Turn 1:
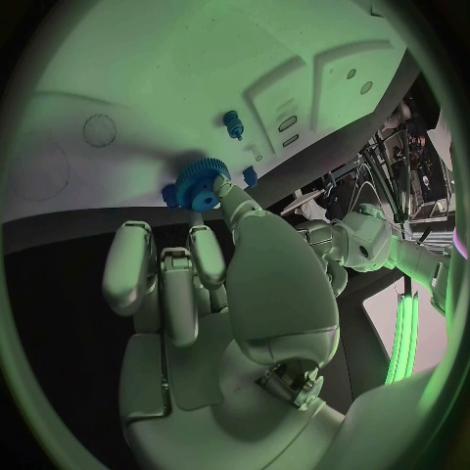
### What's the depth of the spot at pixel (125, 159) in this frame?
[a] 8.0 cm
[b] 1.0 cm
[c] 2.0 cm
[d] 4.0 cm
[a] 8.0 cm

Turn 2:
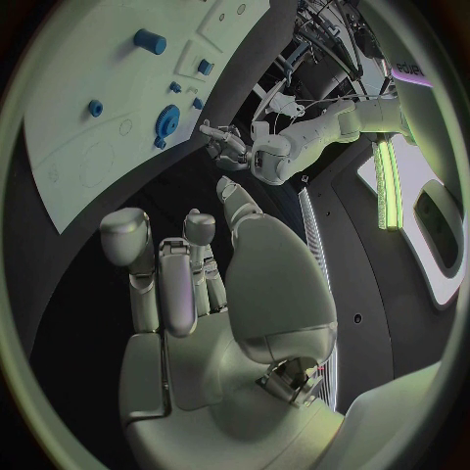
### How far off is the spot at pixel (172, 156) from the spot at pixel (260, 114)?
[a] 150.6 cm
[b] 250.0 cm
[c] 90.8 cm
[a] 150.6 cm

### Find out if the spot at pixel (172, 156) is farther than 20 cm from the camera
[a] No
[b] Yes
[b] Yes

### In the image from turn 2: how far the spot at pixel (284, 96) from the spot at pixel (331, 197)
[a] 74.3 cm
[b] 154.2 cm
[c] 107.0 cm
[b] 154.2 cm

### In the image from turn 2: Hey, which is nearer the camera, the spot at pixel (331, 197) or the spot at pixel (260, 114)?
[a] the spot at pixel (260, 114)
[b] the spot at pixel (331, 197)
[a] the spot at pixel (260, 114)

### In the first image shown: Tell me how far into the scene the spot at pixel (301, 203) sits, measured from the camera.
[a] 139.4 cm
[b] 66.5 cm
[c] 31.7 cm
[a] 139.4 cm

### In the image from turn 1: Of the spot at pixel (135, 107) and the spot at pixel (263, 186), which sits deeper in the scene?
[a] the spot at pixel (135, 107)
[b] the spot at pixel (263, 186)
[b] the spot at pixel (263, 186)

